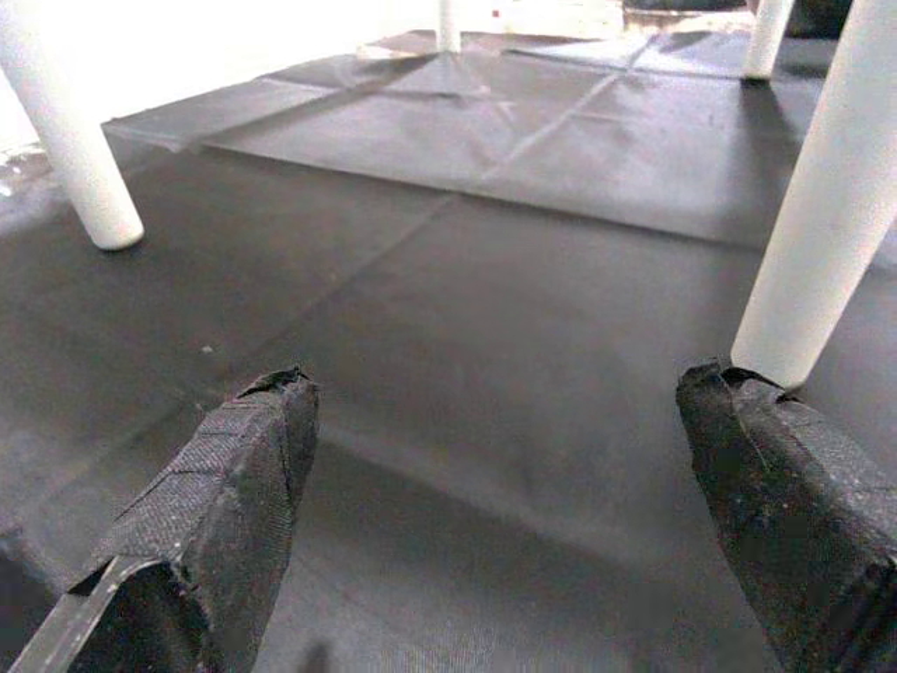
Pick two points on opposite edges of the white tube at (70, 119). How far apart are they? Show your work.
Real size ≈ 2.7 cm
Edges: (40, 135), (87, 111)
Size in the image = √((87 - 40)² + (135 - 111)²) = 53 px
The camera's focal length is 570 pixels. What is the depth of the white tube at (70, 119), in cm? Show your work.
Distance from the camera = focal length · real size / size in the image = 570 · 2.7 / 53 = 29.0 cm
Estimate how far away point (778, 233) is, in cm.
19.2
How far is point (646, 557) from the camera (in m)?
0.166
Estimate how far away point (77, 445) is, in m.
0.215
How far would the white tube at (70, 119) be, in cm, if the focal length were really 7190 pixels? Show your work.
Distance from the camera = focal length · real size / size in the image = 7190 · 2.7 / 53 = 366.3 cm
